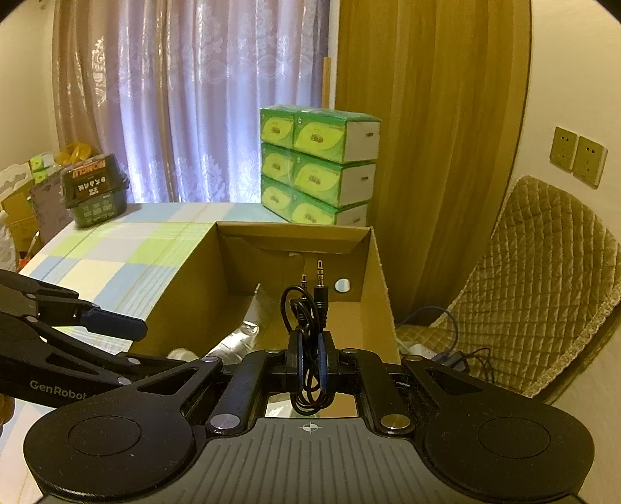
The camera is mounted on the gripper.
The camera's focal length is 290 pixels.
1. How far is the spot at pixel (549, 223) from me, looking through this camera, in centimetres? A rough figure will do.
about 45cm
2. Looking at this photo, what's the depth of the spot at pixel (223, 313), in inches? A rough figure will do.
about 16in
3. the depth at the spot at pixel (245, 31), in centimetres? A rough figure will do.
about 107cm
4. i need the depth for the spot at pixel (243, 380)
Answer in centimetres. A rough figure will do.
about 7cm
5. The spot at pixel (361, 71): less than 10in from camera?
no
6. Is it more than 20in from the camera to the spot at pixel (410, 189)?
yes
